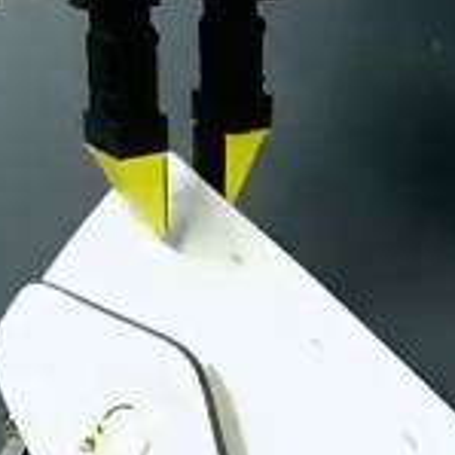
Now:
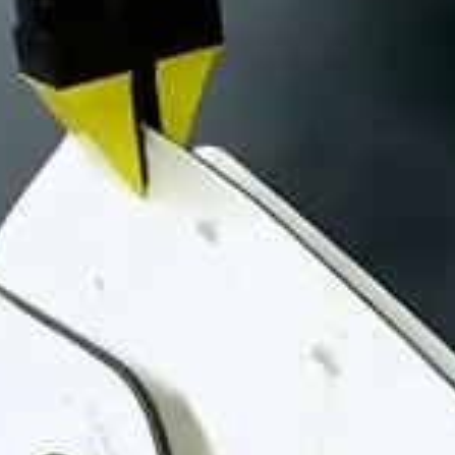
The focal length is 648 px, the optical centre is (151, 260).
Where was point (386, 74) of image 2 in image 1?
[378, 178]
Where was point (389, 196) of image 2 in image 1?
[370, 270]
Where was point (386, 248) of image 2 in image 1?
[364, 308]
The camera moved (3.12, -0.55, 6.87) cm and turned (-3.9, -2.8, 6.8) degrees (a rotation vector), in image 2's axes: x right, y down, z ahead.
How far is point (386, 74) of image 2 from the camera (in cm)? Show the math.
Same point in image 1: (378, 178)
Lens distortion: too large to triangulate
Estimated depth ≈ 20.8 cm
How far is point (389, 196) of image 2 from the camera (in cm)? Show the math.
Same point in image 1: (370, 270)
Lens distortion: too large to triangulate
Estimated depth ≈ 19.2 cm
